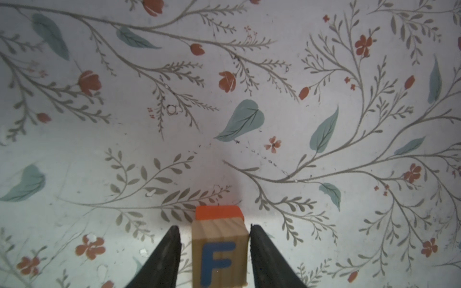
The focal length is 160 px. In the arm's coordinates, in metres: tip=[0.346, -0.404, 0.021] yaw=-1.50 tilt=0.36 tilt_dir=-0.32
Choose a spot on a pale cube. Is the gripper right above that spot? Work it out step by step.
Pale cube: pixel (219, 257)
Spot straight below the gripper: (215, 235)
Error right in the image ≈ 0.000 m
Error up in the image ≈ -0.002 m
Image right, in the arm's axes = (cos(yaw), sin(yaw)) = (cos(-1.50), sin(-1.50)) = (0.071, -0.997)
Image up, in the arm's axes = (-sin(yaw), cos(yaw)) = (0.997, 0.071)
Move = error right × image right + error up × image up = 0.000 × (0.071, -0.997) + (-0.002) × (0.997, 0.071) = (-0.002, 0.000) m
New position = tip + move = (0.346, -0.404) + (-0.002, 0.000) = (0.344, -0.404) m
Distance to move = √((-0.002)² + 0.000²) = 0.002 m
Lined up (within 0.02 m)? 0.002 < 0.02, so yes
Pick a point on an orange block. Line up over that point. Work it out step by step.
Orange block: pixel (217, 213)
Spot straight below the gripper: (215, 235)
Error right in the image ≈ 0.003 m
Error up in the image ≈ 0.009 m
Image right, in the arm's axes = (cos(yaw), sin(yaw)) = (cos(-1.50), sin(-1.50)) = (0.071, -0.997)
Image up, in the arm's axes = (-sin(yaw), cos(yaw)) = (0.997, 0.071)
Move = error right × image right + error up × image up = 0.003 × (0.071, -0.997) + 0.009 × (0.997, 0.071) = (0.009, -0.002) m
New position = tip + move = (0.346, -0.404) + (0.009, -0.002) = (0.355, -0.406) m
Distance to move = √(0.009² + (-0.002)²) = 0.009 m
Lined up to begin with (within 0.02 m)? 0.009 < 0.02, so yes
